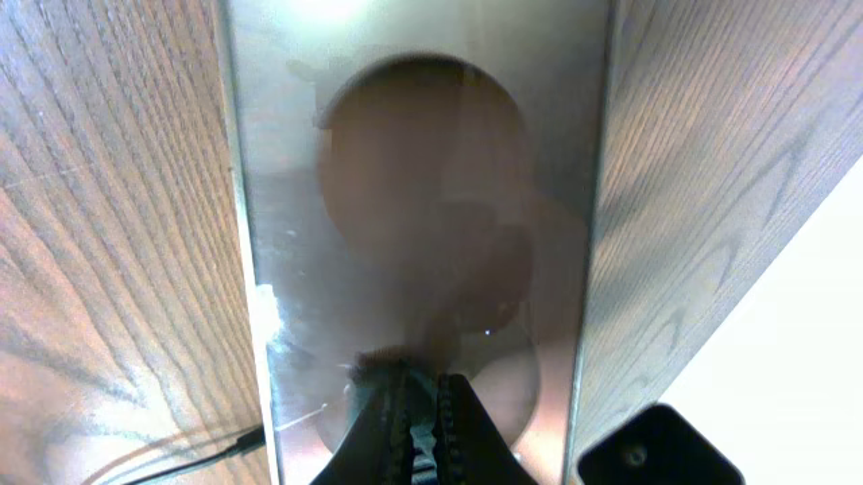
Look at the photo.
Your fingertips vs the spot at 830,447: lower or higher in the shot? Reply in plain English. The fingertips are higher in the shot.
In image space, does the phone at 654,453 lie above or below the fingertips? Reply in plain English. In the shot, the phone at 654,453 is below the fingertips.
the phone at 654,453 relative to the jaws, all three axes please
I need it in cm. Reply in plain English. Measured from the fingertips in the gripper frame, the phone at 654,453 lies 7.7 cm to the right, 6.0 cm down and 3.3 cm forward.
